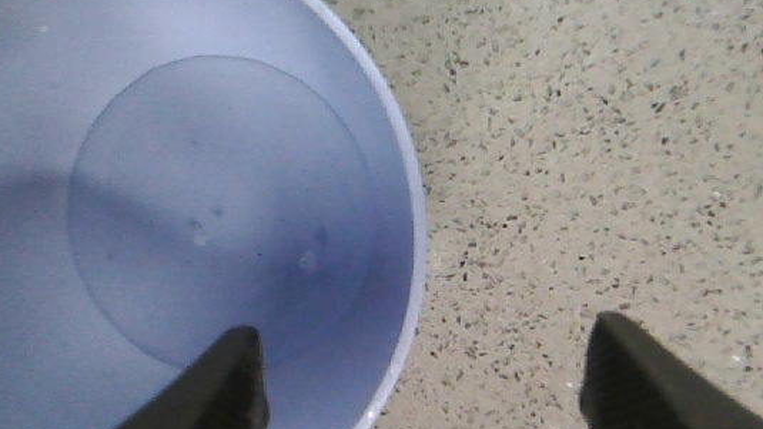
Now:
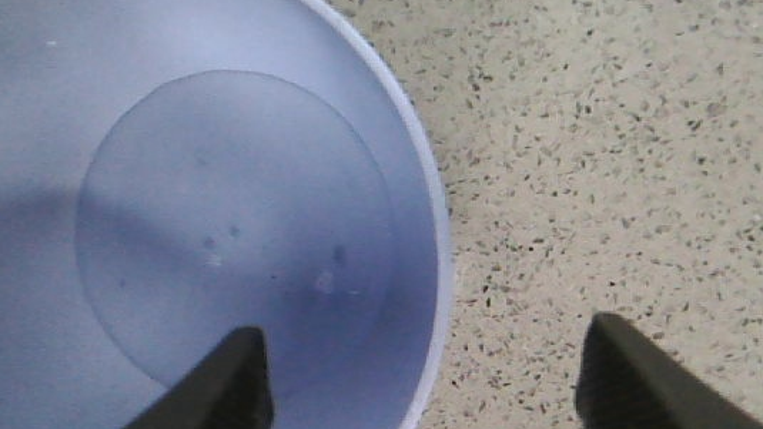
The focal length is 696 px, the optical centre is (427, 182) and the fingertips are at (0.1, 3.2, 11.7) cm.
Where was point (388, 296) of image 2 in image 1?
[369, 272]
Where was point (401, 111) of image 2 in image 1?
[381, 96]
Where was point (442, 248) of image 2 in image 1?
[419, 227]
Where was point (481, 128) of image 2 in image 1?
[457, 111]
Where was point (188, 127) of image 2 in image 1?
[177, 111]
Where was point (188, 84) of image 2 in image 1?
[177, 69]
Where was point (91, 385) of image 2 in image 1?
[86, 358]
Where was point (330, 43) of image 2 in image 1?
[313, 29]
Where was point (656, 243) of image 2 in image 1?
[622, 218]
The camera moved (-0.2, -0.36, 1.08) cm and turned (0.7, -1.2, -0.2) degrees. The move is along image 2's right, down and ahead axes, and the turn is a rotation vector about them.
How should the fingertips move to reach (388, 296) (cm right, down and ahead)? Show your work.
Match in image 1: (369, 272)
Lens distortion: small
Without the rotation = (369, 272) rotated by (-0.7, 1.2, 0.2) degrees = (383, 280)
Parallax in y = 280 - 296 = -16 px
Pixels from centre = 280 - 182 = 98 px
Depth = (focal length * move down - pixels from centre * move ahead) / parallax = (696 * (-0.36) - 98 * 1.08) / (-16) = (-250.56 - 105.84) / (-16) = -356.4 / (-16) = 22.3 cm
Right of the camera = (x - centre x) * depth / focal length = (388 - 427) * 22.3 / 696 = -1.2 cm
Down from the camera = (y - centre y) * depth / focal length = (296 - 182) * 22.3 / 696 = 3.7 cm
Offset = (right, down, depth) - fingertips = (-1.2, 3.7, 22.3) - (0.1, 3.2, 11.7) = (-1.3, 0.5, 10.6) cm
Between the fingers? no
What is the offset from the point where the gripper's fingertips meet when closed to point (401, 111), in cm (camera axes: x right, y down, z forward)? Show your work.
Match in image 1: (381, 96)
Lens distortion: small
Without the rotation = (381, 96) rotated by (-0.7, 1.2, 0.2) degrees = (396, 105)
Parallax in y = 105 - 111 = -6 px, too small to triangulate
Depth: about 15.4 cm
Right of the camera = (x - centre x) * depth / focal length = (401 - 427) * 15.4 / 696 = -0.6 cm
Down from the camera = (y - centre y) * depth / focal length = (111 - 182) * 15.4 / 696 = -1.6 cm
Offset = (right, down, depth) - fingertips = (-0.6, -1.6, 15.4) - (0.1, 3.2, 11.7) = (-0.7, -4.8, 3.7) cm
Between the fingers? no
